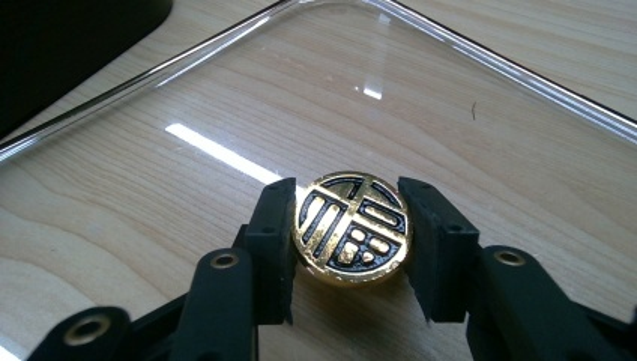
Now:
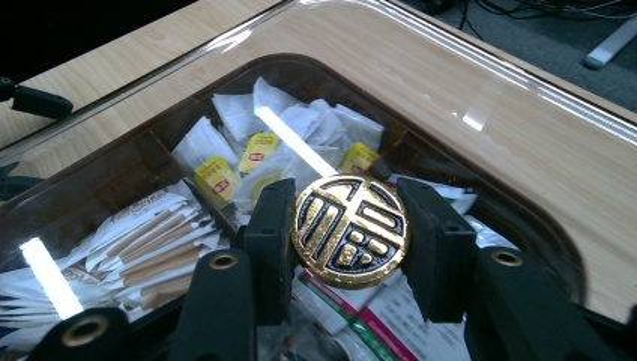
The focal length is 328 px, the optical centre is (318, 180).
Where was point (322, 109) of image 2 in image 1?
out of view
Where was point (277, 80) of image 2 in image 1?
out of view
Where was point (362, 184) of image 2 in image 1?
moved
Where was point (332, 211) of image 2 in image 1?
moved
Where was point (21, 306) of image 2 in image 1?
out of view
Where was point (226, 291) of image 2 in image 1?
on the gripper
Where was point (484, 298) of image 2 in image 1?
on the gripper
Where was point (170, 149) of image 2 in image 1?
out of view
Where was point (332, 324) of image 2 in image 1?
out of view
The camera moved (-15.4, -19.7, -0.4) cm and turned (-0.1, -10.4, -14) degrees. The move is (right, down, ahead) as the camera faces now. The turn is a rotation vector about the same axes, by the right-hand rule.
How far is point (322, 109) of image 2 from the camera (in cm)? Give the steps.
In image 1: out of view, so can't triangulate
Depth ≈ 23.6 cm
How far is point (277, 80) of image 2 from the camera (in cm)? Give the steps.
In image 1: out of view, so can't triangulate
Depth ≈ 26.6 cm
